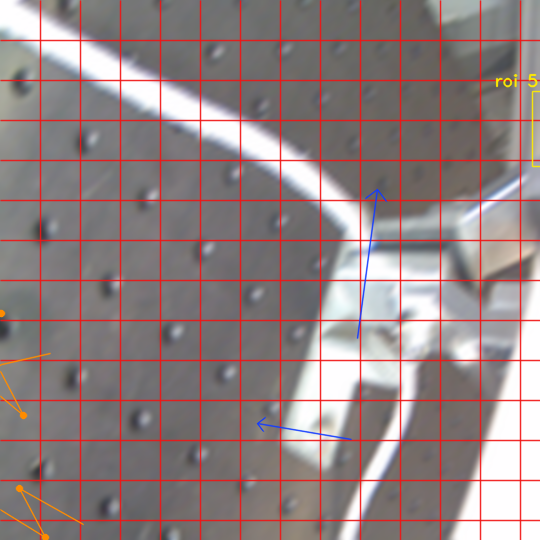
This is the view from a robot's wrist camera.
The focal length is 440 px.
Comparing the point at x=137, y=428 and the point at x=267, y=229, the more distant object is the point at x=267, y=229.
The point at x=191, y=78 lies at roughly 5.9 inches from the camera.
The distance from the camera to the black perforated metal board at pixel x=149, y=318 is 5.6 inches.
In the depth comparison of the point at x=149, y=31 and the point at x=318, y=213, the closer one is the point at x=149, y=31.
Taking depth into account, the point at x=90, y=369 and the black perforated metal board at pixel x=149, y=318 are 0.9 inches apart.
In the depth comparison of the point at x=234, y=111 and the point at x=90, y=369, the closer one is the point at x=90, y=369.
